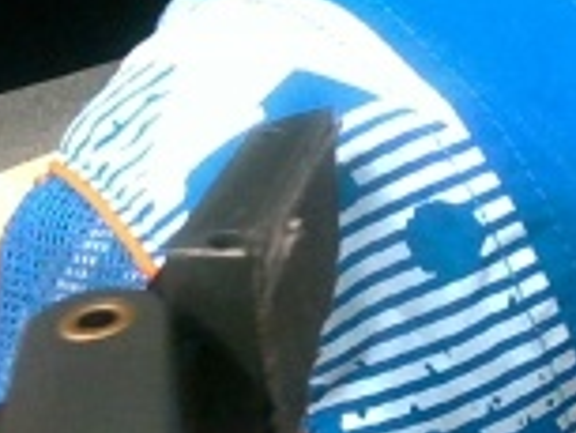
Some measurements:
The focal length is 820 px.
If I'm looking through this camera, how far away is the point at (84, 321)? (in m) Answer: 0.07 m.
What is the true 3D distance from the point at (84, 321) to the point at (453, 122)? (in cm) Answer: Best guess: 7 cm.
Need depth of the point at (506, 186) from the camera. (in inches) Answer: I'd estimate 5 in.
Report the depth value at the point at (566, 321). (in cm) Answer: It's about 11 cm away.
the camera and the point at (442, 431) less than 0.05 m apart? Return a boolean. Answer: false
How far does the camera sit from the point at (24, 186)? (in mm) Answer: About 511 mm from the camera.
